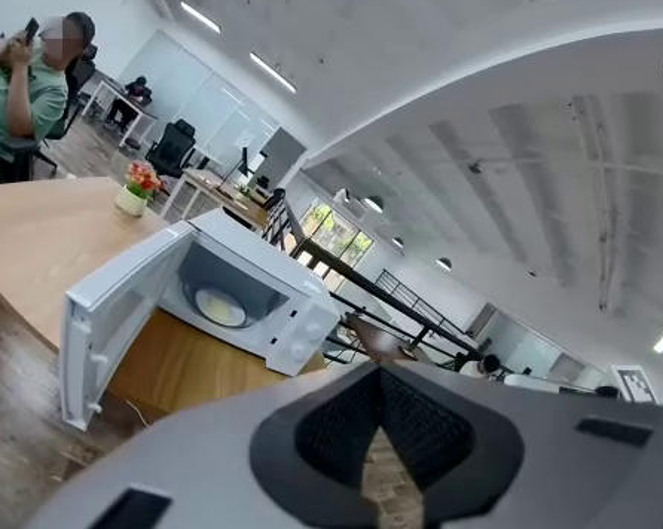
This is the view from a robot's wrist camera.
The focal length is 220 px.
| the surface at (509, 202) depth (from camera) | 9.9 feet |
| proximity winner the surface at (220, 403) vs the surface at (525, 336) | the surface at (220, 403) |
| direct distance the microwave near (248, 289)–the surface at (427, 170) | 14.3 feet |
